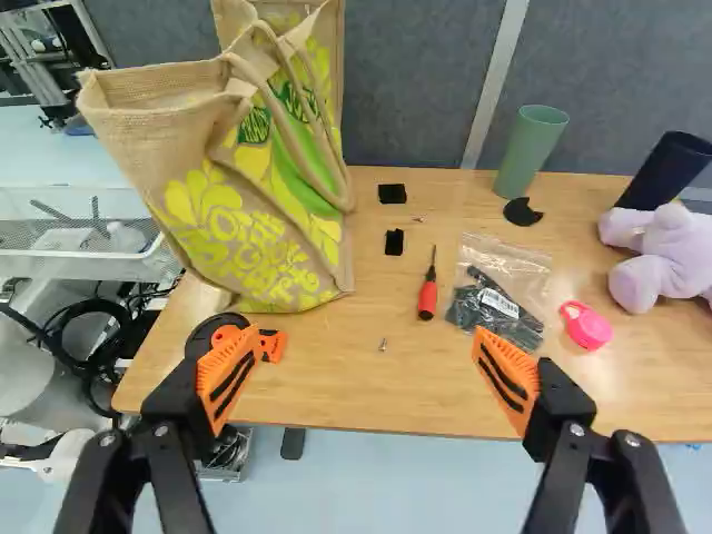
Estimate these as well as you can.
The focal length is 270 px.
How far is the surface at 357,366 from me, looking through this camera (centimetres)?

36.3

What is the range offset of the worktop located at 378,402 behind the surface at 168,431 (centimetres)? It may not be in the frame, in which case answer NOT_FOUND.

23.3

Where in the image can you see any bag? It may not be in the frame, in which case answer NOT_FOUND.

260,211

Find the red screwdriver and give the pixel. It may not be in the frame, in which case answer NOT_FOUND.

427,298

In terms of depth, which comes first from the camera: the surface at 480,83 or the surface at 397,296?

surface at 397,296

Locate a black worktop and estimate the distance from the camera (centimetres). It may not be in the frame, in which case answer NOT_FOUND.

NOT_FOUND

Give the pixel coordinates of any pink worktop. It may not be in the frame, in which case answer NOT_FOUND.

NOT_FOUND

